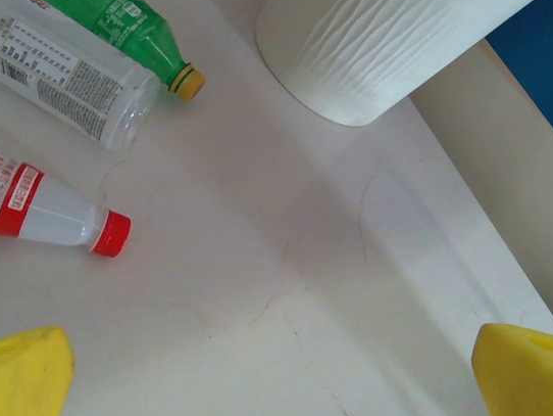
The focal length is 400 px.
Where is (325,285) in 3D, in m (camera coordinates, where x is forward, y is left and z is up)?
(0.380, -0.046, -0.072)

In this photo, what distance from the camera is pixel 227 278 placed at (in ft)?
1.065

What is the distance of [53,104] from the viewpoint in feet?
0.917

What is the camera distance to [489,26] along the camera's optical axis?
16.22 inches

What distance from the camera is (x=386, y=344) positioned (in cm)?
38.6

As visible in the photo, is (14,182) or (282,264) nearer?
(14,182)

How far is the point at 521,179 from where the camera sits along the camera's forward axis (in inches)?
25.71

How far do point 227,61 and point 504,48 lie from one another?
46.3cm

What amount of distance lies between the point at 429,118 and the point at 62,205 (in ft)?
2.183

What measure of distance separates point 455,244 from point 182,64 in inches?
16.28

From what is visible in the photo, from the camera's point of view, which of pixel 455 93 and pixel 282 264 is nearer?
pixel 282 264

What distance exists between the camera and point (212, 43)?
462mm

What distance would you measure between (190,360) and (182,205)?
122 millimetres

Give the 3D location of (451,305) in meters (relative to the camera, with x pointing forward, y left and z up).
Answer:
(0.472, -0.203, -0.112)

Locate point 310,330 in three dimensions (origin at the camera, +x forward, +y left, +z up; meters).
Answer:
(0.346, -0.029, -0.104)

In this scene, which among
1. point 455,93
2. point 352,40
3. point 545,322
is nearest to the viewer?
point 352,40

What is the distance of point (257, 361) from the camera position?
1.004 ft

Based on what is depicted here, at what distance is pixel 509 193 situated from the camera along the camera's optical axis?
670 mm

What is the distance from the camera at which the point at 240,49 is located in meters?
0.486

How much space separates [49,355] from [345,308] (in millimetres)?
321

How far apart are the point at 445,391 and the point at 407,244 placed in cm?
15.9

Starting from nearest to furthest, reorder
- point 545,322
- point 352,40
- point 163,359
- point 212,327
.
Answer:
point 163,359, point 212,327, point 352,40, point 545,322
